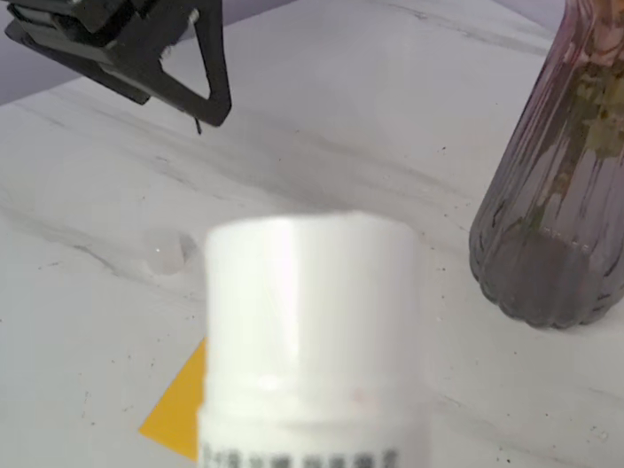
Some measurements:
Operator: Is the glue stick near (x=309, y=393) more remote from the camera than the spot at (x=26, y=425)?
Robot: no
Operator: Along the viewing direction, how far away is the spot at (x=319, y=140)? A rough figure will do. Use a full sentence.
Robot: From the viewpoint of this photo, the spot at (x=319, y=140) is 53 cm away.
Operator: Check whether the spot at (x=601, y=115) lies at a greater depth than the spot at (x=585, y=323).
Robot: no
